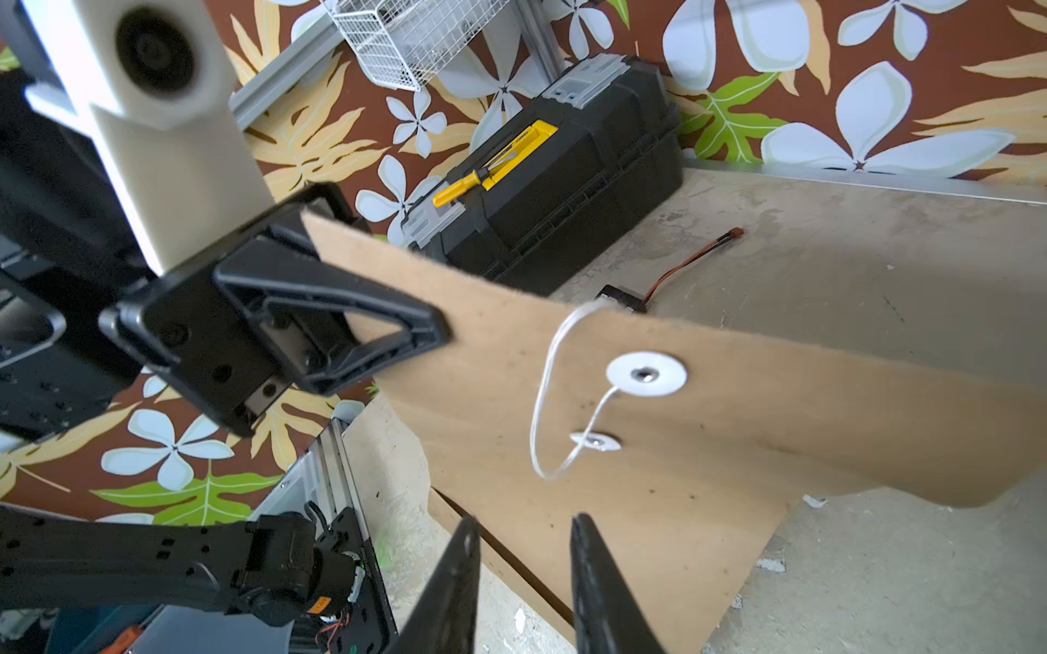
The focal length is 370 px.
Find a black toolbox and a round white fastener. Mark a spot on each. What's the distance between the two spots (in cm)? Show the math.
Black toolbox: at (525, 232), depth ≈ 50.0 cm
Round white fastener: at (645, 373), depth ≈ 11.7 cm
Gap across the image ≈ 13.6 cm
Depth gap = 50.0 − 11.7 = 38.3 cm
Total distance = √(gap across the image² + depth gap²) = √(13.6² + 38.3²) = 40.6 cm
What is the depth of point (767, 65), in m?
0.45
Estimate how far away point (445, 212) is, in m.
0.51
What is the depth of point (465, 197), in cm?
50.4
